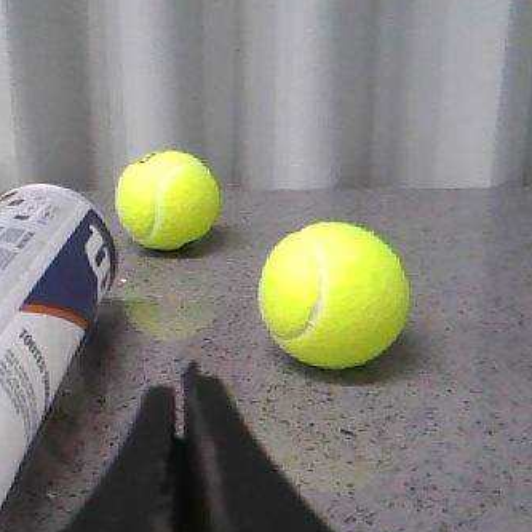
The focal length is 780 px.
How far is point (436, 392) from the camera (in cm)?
33.8
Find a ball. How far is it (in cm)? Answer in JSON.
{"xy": [333, 296], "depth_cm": 33.3}
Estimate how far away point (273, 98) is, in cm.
66.5
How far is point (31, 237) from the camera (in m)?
0.34
